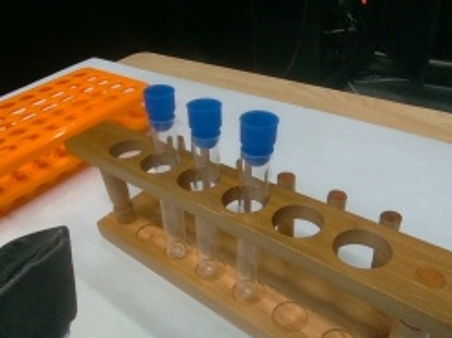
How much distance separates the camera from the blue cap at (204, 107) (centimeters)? 18.0 cm
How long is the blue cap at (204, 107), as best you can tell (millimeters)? 23 mm
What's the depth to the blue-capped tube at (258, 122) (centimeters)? 16.9 cm
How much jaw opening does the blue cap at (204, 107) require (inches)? 0.6 in
